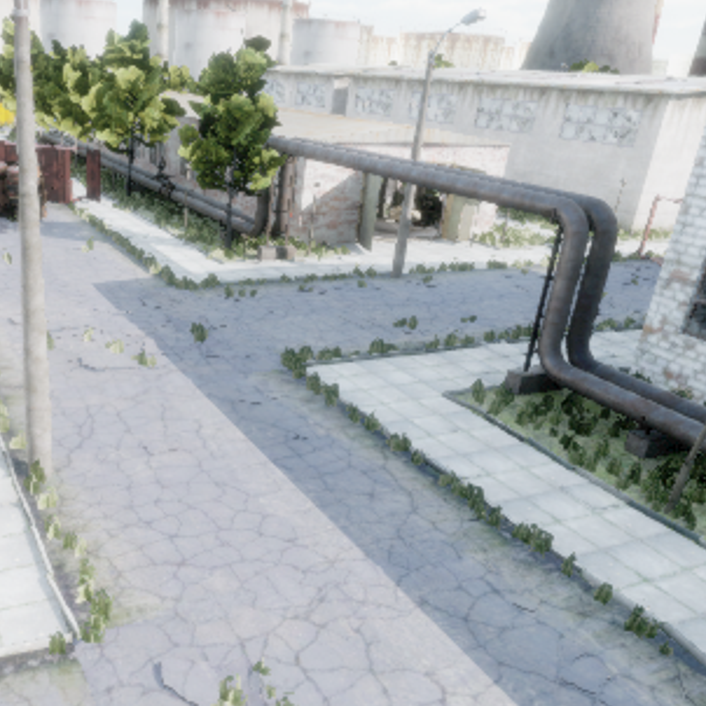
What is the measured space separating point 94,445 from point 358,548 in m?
6.47

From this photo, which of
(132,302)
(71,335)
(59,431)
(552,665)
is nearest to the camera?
(552,665)

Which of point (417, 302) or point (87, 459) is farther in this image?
point (417, 302)

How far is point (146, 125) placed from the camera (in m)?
43.6

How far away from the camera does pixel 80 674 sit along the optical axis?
32.1 ft

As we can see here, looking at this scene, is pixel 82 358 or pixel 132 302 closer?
pixel 82 358

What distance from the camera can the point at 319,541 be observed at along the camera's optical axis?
1395 cm

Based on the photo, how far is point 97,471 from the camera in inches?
593

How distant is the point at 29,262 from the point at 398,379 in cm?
1207

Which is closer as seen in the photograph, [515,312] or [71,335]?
[71,335]

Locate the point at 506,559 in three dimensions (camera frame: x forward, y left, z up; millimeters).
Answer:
(14244, -2667, -3818)

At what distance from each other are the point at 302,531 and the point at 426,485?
3439mm

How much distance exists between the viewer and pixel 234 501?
14.8 metres

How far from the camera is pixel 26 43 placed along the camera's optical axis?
11.9 meters

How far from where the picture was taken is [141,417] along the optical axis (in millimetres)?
17768

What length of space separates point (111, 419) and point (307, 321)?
34.6ft

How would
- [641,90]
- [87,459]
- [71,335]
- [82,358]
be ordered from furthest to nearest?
1. [641,90]
2. [71,335]
3. [82,358]
4. [87,459]

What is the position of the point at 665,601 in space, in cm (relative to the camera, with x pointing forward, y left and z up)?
(1396, -521, -435)

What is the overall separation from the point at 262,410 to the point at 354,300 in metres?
11.6

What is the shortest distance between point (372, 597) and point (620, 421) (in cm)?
1082

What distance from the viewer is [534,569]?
14.3m

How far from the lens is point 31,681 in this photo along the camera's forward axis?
9.49 metres

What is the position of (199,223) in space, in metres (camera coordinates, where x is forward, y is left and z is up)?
(41.57, 8.74, 7.20)
